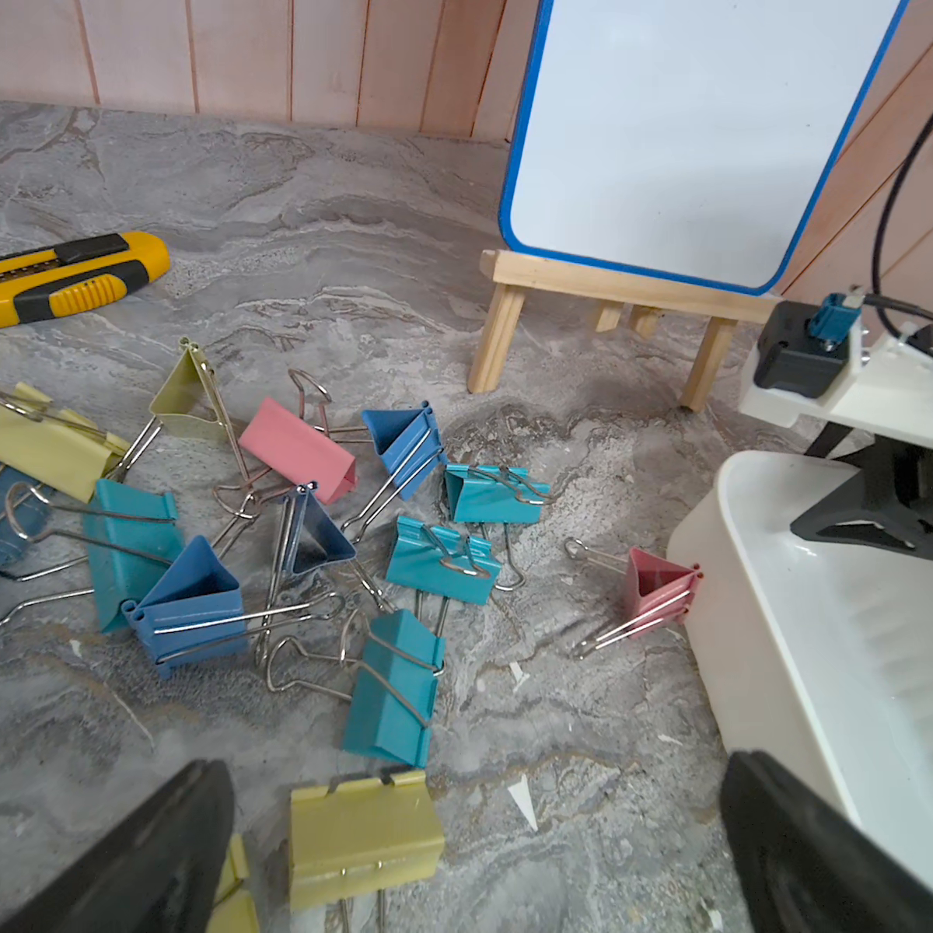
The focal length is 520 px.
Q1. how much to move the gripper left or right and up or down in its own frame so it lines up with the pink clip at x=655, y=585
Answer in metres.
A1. Right 0.089 metres, then down 0.075 metres

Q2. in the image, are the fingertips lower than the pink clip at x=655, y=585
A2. Yes

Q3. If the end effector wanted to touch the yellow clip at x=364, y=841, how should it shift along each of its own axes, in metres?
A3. Left 0.038 metres, then down 0.092 metres, then forward 0.042 metres

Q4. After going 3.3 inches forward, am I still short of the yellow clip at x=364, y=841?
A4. No

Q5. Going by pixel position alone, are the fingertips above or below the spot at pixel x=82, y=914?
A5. Above

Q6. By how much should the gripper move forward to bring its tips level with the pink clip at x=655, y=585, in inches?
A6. About 5.8 inches

